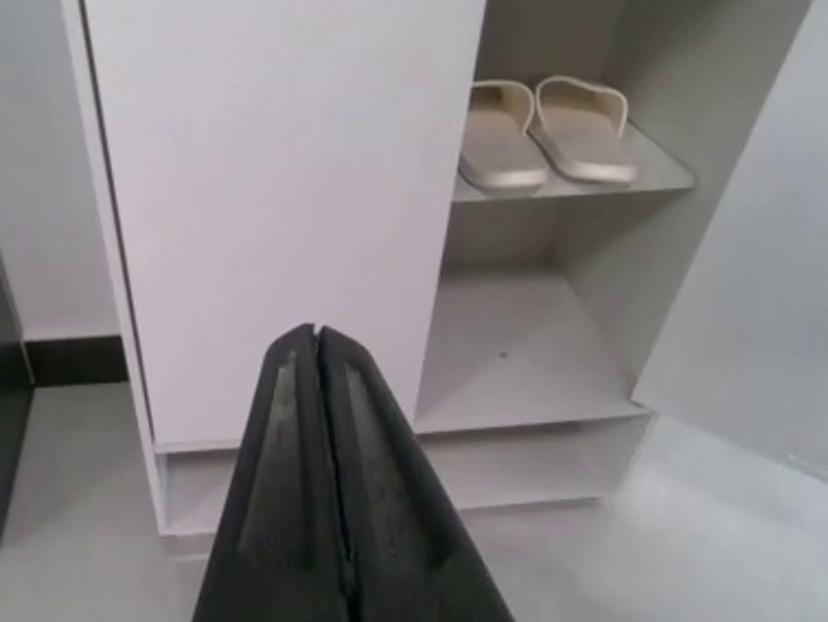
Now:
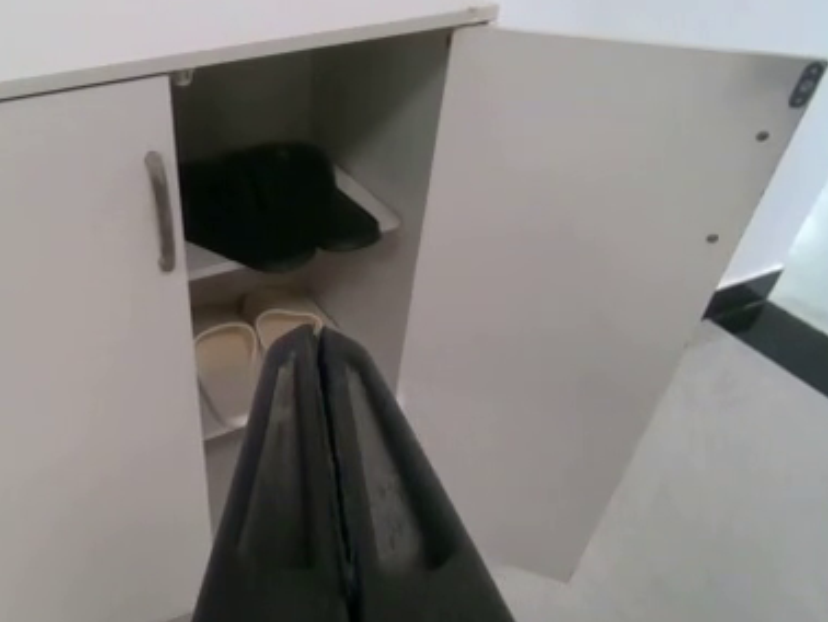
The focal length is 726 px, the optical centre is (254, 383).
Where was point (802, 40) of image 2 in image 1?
out of view
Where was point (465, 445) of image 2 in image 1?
[827, 265]
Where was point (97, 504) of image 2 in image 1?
[309, 207]
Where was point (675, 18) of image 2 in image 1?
out of view
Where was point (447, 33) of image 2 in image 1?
out of view
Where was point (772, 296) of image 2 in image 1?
out of view
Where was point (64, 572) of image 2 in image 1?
[246, 308]
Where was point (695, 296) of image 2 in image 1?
out of view
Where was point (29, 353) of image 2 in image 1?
out of view
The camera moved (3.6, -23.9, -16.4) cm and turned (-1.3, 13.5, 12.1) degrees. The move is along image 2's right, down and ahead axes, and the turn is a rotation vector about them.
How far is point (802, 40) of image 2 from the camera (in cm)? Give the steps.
Match in image 1: out of view, so can't triangulate
Depth ≈ 109.7 cm
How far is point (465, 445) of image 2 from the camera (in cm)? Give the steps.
Match in image 1: (827, 265)
Lens distortion: small
Without the rotation = (827, 265) rotated by (1.3, -13.5, -12.1) degrees = (560, 179)
Parallax in y = 179 - 445 = -266 px
Pixels from centre = 179 - 383 = -204 px
Depth = (focal length × move down - pixels from centre × move ahead) / parallax = (726 × (-23.9) - (-204) × (-16.4)) / (-266) = (-17351.4 - 3345.6) / (-266) = -20697 / (-266) = 77.8 cm
